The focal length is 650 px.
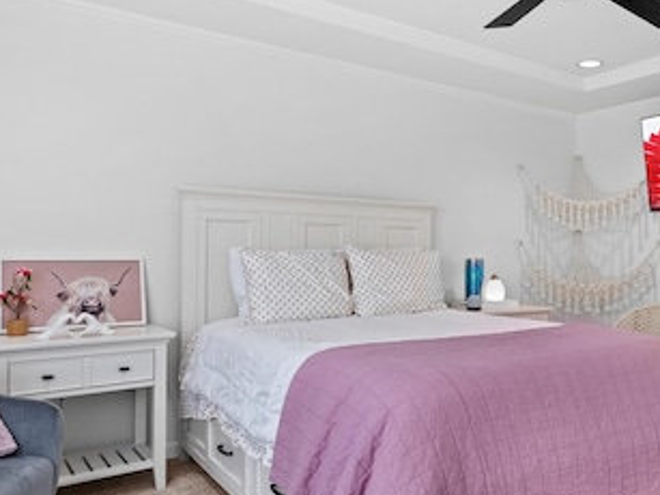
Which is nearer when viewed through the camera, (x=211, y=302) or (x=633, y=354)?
(x=633, y=354)

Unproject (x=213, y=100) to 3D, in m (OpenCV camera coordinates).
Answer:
(-0.62, -0.83, 3.84)

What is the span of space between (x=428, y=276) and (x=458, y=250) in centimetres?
84

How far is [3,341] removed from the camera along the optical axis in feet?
10.1

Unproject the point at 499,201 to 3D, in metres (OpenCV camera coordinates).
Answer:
(1.33, -0.36, 4.88)

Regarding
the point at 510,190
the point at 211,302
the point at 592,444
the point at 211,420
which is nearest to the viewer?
the point at 592,444

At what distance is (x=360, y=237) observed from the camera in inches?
166

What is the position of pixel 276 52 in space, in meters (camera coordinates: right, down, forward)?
(-0.29, -1.16, 4.00)

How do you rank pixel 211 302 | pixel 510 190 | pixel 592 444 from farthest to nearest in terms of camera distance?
pixel 510 190 → pixel 211 302 → pixel 592 444

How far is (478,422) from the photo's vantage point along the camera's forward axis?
1927 mm

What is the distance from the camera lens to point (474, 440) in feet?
6.23

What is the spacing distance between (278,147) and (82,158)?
104cm

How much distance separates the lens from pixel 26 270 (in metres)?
3.36

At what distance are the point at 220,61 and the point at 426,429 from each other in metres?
2.70

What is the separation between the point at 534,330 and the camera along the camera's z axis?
2886mm

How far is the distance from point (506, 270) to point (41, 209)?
311cm

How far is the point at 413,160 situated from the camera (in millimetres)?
4512

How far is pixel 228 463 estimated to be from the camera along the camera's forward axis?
303 cm

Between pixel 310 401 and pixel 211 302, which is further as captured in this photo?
pixel 211 302

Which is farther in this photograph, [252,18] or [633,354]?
[252,18]

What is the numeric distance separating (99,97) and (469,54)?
2.10 metres

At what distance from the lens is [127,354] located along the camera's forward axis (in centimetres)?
319

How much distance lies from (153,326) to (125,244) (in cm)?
45
